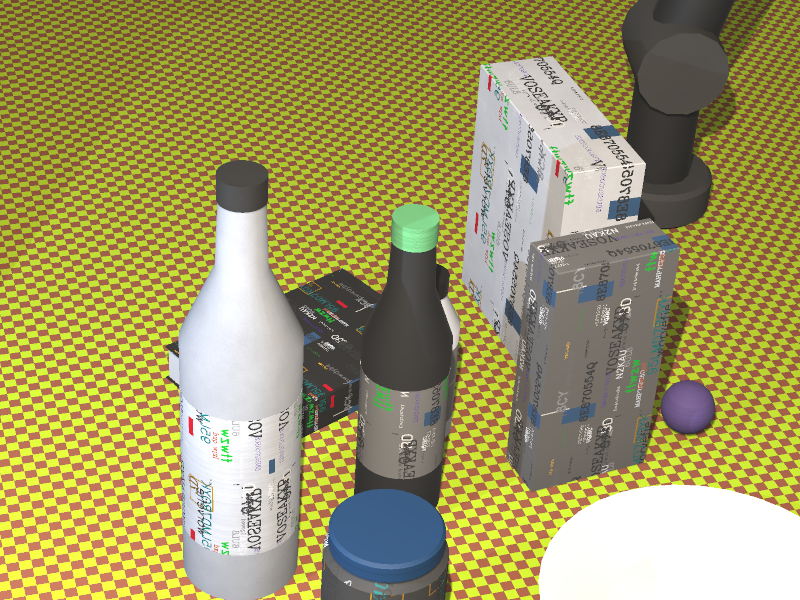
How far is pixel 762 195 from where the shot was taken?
1621 mm

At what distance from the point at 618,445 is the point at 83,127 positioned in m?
0.64

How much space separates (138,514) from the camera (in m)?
1.23

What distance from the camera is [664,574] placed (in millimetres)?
1205

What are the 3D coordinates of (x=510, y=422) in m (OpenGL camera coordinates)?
(0.079, -0.087, -1.280)

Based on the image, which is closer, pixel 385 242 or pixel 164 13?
pixel 385 242

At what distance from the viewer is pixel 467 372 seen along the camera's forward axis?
4.534ft

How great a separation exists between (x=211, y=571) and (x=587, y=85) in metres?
0.79

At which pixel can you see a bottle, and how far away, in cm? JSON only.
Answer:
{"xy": [405, 367], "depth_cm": 116.0}

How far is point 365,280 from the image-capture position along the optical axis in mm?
1476

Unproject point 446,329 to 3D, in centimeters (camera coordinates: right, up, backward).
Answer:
(3.0, -1.9, -117.1)

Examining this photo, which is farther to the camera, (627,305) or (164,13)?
(164,13)

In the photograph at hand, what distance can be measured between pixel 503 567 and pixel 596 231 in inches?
9.21

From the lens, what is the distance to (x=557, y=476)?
1273mm

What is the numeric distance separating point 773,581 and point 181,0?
967 millimetres

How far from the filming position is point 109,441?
1.29 meters

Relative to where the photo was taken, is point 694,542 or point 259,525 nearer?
point 259,525

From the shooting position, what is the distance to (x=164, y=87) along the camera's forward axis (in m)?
1.73
